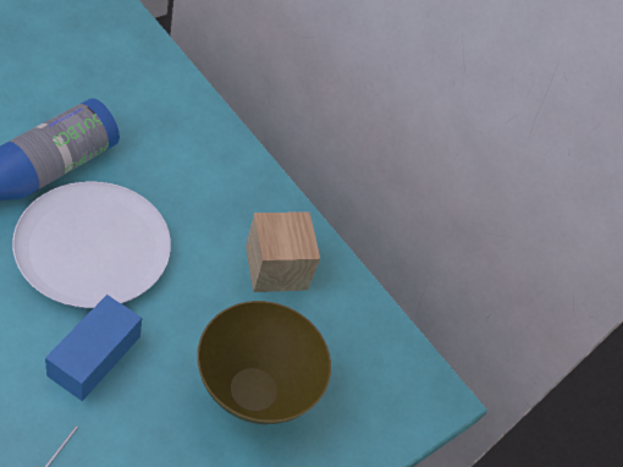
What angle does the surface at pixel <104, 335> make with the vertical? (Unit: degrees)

90

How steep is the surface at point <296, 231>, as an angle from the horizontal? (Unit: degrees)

0

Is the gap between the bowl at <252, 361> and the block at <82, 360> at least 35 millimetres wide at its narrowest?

Yes.

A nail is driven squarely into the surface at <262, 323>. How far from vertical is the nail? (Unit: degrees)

62

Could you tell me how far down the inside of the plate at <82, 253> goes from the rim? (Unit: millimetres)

11

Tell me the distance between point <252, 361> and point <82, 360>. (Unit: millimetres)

161

